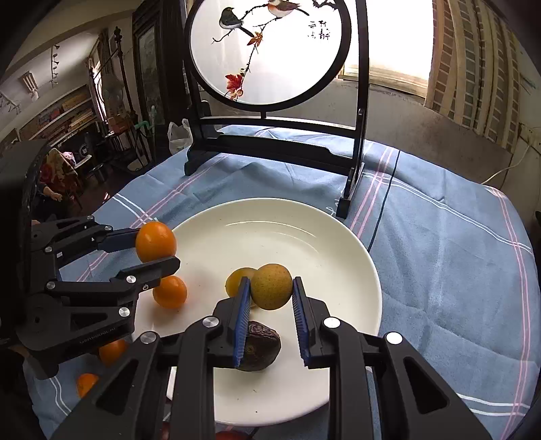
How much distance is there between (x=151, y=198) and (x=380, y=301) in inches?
16.32

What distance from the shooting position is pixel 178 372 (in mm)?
47

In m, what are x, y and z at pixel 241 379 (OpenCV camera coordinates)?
(-0.027, 0.130, 0.146)

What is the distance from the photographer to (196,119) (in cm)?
39.1

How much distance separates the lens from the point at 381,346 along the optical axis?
6.3 centimetres

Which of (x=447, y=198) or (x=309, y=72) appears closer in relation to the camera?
(x=309, y=72)

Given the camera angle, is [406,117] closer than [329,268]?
No

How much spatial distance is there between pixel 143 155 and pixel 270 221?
7.693 ft

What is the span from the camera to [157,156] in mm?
1474

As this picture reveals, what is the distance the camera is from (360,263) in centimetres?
19.7

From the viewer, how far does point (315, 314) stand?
8.4 centimetres

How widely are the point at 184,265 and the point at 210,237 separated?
0.05 meters

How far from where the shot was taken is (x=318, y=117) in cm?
93.0

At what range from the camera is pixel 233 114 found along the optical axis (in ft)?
3.72

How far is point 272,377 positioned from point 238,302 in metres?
0.11

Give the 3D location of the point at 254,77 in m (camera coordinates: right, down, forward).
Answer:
(-0.030, -0.255, 0.279)

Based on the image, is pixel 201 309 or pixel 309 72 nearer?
pixel 201 309
